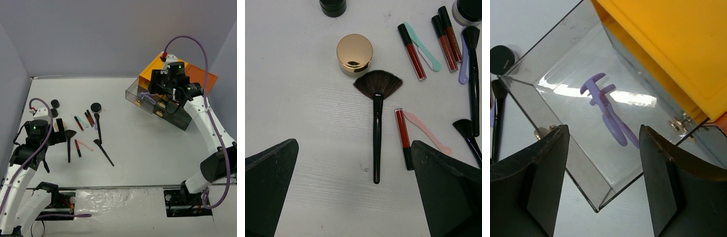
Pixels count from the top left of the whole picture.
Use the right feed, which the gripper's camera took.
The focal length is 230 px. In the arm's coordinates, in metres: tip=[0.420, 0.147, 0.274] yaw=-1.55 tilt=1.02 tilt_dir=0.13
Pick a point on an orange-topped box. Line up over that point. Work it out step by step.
Orange-topped box: pixel (691, 22)
Going straight down, the gripper lands at: (632, 130)
Error right in the picture ~ 0.067 m
Error up in the picture ~ 0.087 m
Picture right, in the arm's axes = (cos(yaw), sin(yaw)) = (cos(-1.55), sin(-1.55)) = (0.021, -1.000)
Picture up, in the arm's axes = (-sin(yaw), cos(yaw)) = (1.000, 0.021)
Move = error right * picture right + error up * picture up = 0.067 * (0.021, -1.000) + 0.087 * (1.000, 0.021) = (0.088, -0.065) m
New position = tip + move = (0.420, 0.147) + (0.088, -0.065) = (0.508, 0.082) m
Distance to move = sqrt(0.088**2 + (-0.065)**2) = 0.109 m
Already lined up (within 0.02 m)? 0.109 >= 0.02, so no
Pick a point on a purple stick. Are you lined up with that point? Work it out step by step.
Purple stick: pixel (607, 107)
Going straight down, the gripper lands at: (632, 130)
Error right in the picture ~ -0.046 m
Error up in the picture ~ 0.044 m
Picture right, in the arm's axes = (cos(yaw), sin(yaw)) = (cos(-1.55), sin(-1.55)) = (0.021, -1.000)
Picture up, in the arm's axes = (-sin(yaw), cos(yaw)) = (1.000, 0.021)
Move = error right * picture right + error up * picture up = -0.046 * (0.021, -1.000) + 0.044 * (1.000, 0.021) = (0.043, 0.047) m
New position = tip + move = (0.420, 0.147) + (0.043, 0.047) = (0.463, 0.194) m
Distance to move = sqrt(0.043**2 + 0.047**2) = 0.064 m
Lined up (within 0.02 m)? 0.064 >= 0.02, so no
